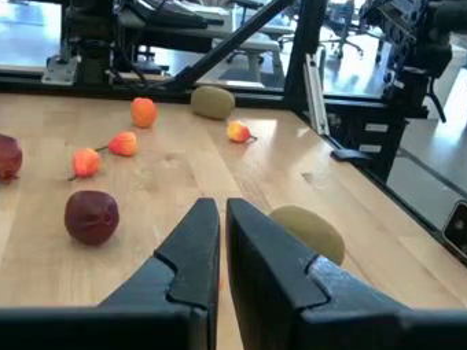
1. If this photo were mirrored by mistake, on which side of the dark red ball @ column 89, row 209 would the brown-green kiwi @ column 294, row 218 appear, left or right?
left
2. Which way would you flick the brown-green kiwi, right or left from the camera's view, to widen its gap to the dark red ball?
right
